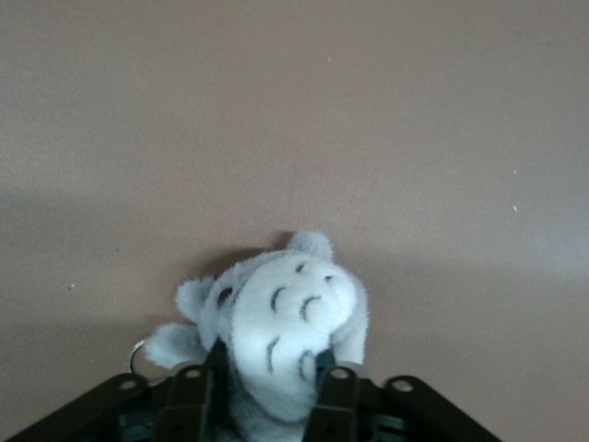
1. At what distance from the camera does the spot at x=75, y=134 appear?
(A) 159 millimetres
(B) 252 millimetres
A
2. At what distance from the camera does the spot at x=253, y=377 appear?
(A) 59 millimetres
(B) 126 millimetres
B
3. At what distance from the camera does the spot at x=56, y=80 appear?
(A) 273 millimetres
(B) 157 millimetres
B
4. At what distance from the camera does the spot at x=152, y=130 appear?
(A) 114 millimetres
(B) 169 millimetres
B
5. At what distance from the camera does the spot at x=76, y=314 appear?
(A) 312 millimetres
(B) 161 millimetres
B
